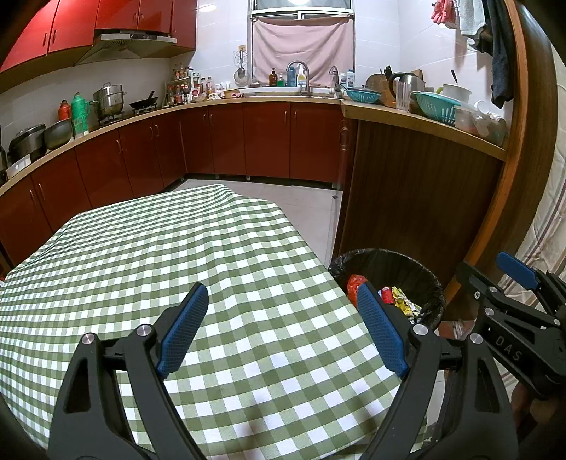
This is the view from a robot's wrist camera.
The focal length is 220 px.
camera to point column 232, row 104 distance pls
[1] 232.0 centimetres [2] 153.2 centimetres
2
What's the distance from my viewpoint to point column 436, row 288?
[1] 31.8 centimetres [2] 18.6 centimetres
1
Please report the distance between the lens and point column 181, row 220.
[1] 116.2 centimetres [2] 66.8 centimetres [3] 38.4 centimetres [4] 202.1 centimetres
3
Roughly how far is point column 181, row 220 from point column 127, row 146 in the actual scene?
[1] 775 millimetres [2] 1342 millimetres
2
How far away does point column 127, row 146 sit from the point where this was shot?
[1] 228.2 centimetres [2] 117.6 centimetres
2
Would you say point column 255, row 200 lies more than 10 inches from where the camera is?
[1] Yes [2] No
1
